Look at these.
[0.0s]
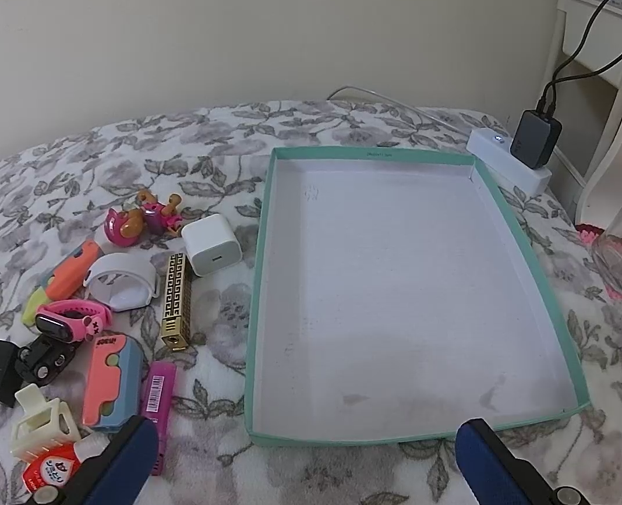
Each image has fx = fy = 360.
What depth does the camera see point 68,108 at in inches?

21.3 inches

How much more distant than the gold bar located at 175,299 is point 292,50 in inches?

10.3 inches

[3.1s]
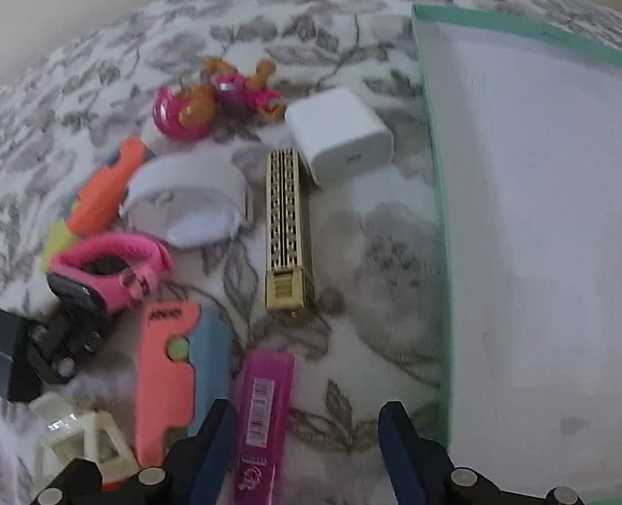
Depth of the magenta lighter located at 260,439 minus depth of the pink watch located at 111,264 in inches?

-1.8 inches

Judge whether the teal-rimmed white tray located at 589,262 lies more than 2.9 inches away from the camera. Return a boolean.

true

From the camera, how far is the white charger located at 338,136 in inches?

6.3 inches

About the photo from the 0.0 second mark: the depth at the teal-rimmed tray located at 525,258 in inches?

11.2 inches

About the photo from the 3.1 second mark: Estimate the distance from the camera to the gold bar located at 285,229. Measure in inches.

6.0 inches

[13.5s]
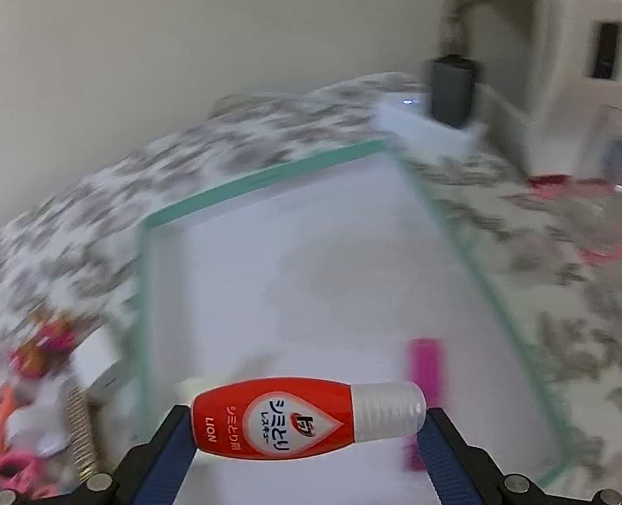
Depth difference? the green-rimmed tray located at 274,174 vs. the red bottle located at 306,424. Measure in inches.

8.6 inches

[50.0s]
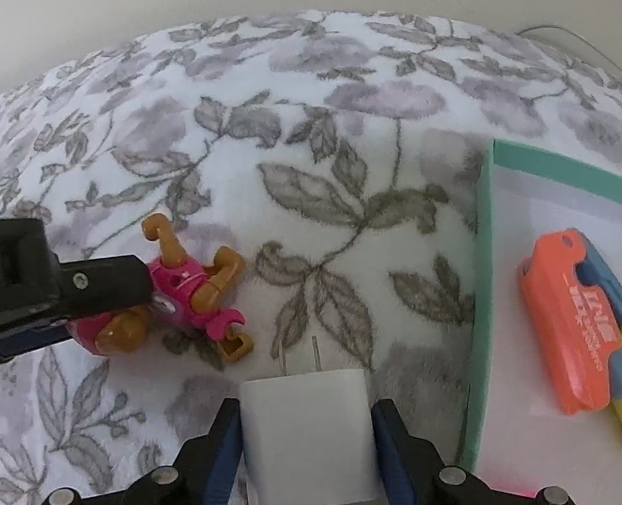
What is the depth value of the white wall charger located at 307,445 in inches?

3.8 inches

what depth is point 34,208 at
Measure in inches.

8.2 inches

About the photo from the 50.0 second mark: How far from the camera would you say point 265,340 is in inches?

5.5 inches

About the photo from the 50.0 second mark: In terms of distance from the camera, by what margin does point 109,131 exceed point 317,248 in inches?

3.2 inches

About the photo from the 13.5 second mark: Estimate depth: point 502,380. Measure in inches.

7.5 inches

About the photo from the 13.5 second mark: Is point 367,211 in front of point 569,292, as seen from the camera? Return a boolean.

false

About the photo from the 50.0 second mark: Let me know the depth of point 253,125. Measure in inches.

8.2 inches

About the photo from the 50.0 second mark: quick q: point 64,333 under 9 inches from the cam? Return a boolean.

true

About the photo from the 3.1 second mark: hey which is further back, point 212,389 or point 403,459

point 212,389

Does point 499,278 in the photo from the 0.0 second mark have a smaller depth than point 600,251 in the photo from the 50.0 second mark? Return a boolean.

false

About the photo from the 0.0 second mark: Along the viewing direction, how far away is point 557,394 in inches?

8.2 inches

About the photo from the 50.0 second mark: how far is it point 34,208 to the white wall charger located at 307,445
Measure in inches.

10.0 inches

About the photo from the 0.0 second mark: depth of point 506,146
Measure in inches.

16.2 inches

